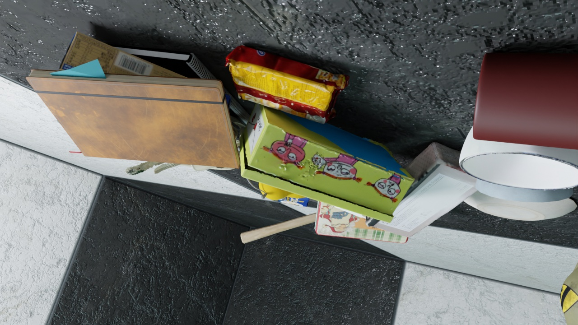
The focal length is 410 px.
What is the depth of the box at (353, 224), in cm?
89.1
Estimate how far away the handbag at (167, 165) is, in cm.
70.4
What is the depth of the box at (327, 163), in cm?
57.2
